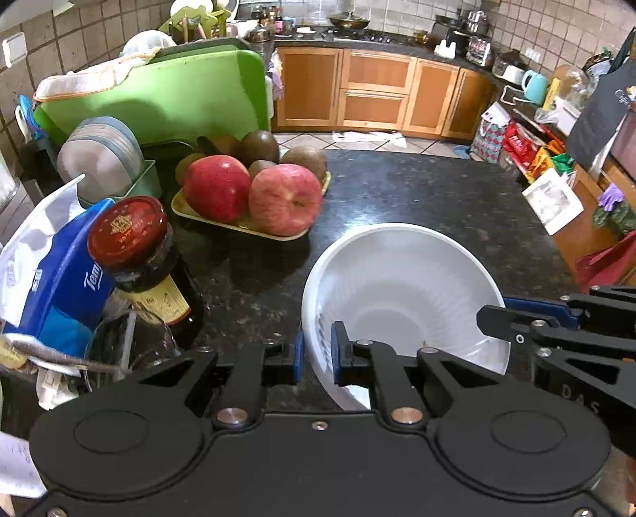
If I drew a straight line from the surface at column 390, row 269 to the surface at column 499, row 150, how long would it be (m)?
2.30 m

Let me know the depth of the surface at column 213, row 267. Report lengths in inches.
12 in

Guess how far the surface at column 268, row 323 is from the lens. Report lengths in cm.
27 cm

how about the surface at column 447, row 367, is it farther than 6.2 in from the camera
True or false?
false

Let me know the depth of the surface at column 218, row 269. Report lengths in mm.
306 mm

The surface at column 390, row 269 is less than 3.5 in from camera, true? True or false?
false

